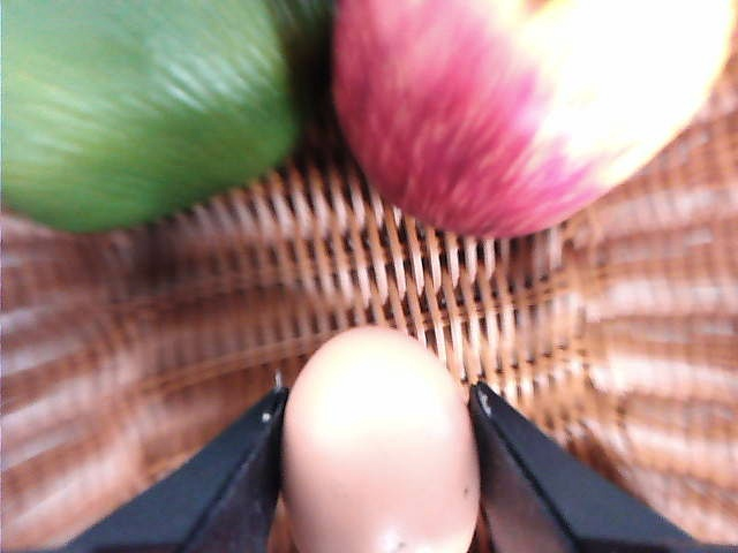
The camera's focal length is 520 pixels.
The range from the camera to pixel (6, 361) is 0.114 m.
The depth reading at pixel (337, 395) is 0.104 m.
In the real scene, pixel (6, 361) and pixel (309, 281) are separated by 0.072 m, point to point.
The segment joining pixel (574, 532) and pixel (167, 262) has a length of 0.119 m.
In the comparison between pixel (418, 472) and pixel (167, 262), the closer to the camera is pixel (418, 472).
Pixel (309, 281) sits 0.149 m from the camera.
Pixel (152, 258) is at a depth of 0.144 m.
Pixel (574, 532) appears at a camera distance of 0.071 m.
